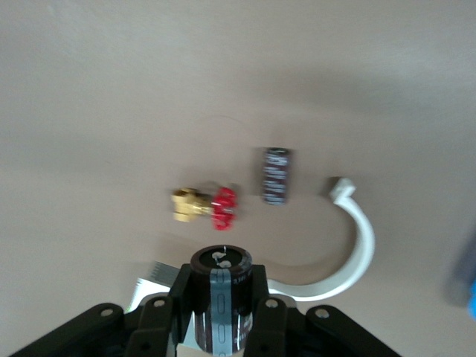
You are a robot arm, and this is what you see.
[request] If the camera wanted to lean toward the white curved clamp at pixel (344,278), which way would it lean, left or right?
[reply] Right
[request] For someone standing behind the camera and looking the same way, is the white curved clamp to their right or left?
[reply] Right
